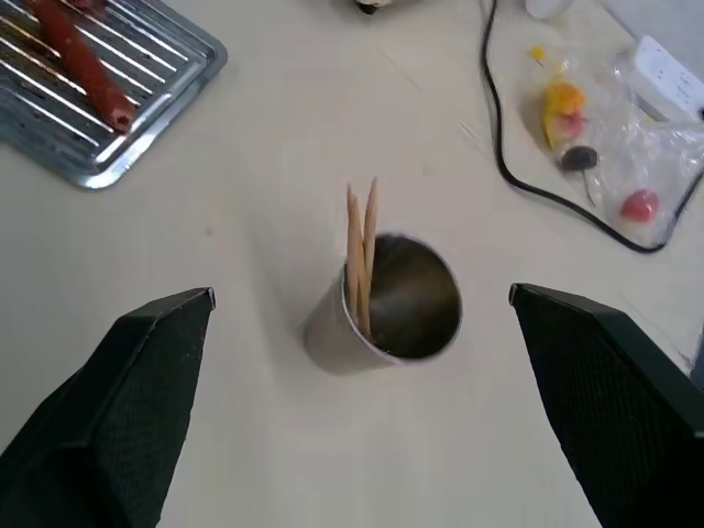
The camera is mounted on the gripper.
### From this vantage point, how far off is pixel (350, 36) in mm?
391

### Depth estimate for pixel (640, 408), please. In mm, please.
61

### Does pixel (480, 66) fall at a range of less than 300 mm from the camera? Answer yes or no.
No.

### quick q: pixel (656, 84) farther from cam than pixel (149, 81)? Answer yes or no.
Yes.

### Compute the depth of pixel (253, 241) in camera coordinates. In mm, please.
283

